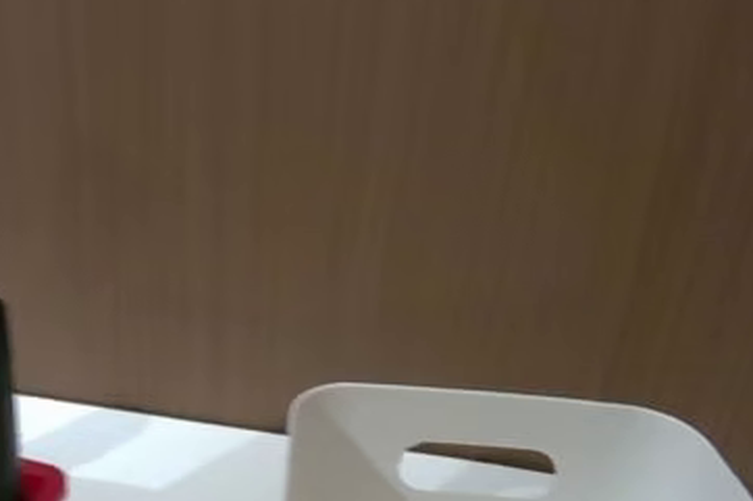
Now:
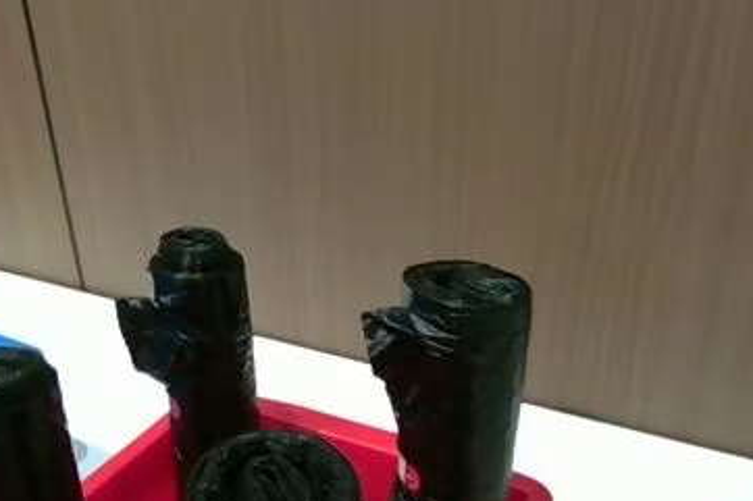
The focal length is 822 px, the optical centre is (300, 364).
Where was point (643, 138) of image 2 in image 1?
[147, 175]
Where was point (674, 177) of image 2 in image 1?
[175, 207]
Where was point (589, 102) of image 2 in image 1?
[101, 144]
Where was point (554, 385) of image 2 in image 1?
[110, 386]
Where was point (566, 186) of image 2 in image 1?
[93, 214]
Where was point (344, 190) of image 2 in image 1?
out of view
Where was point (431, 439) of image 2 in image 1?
out of view
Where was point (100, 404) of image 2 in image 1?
out of view
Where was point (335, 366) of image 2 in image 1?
out of view
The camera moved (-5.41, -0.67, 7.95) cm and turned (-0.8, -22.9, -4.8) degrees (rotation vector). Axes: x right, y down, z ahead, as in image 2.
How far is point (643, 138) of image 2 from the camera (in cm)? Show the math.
Match in image 1: (147, 175)
Lens distortion: small
Without the rotation = (147, 175) rotated by (0.8, 22.9, 4.8) degrees = (497, 162)
Shift in x = 497 − 643 = -146 px
Pixels from centre = 497 − 300 = 197 px
Depth = (focal length × move right − pixels from centre × move ahead) ÷ shift = (822 × (-5.41) − 197 × 7.95) ÷ (-146) = (-4447.02 − 1566.15) ÷ (-146) = -6013.17 ÷ (-146) = 41.2 cm
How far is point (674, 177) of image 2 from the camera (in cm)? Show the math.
Match in image 1: (175, 207)
Lens distortion: small
Without the rotation = (175, 207) rotated by (0.8, 22.9, 4.8) degrees = (523, 195)
Shift in x = 523 − 674 = -151 px
Pixels from centre = 523 − 300 = 223 px
Depth = (focal length × move right − pixels from centre × move ahead) ÷ shift = (822 × (-5.41) − 223 × 7.95) ÷ (-151) = (-4447.02 − 1772.85) ÷ (-151) = -6219.87 ÷ (-151) = 41.2 cm
